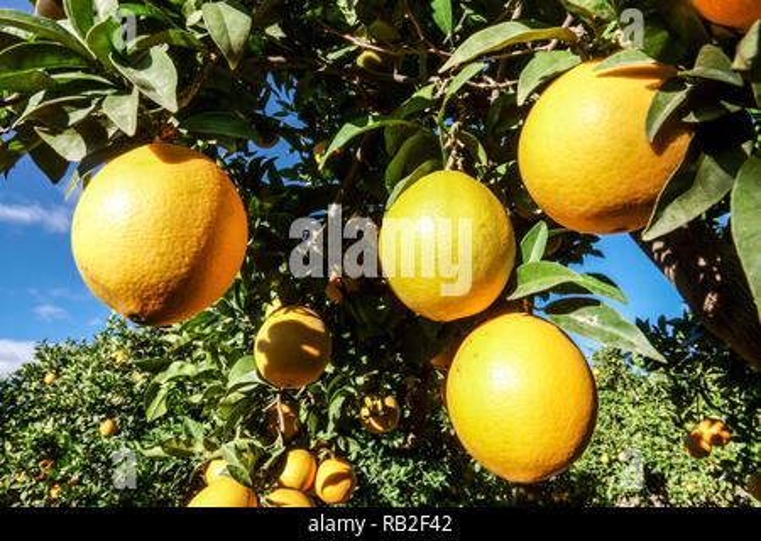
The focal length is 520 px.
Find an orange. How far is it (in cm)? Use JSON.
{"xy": [159, 234], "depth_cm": 26.5}
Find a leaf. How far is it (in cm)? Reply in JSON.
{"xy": [504, 39], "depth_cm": 25.8}
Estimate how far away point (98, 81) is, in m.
0.286
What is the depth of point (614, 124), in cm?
23.8
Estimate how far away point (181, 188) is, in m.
0.274
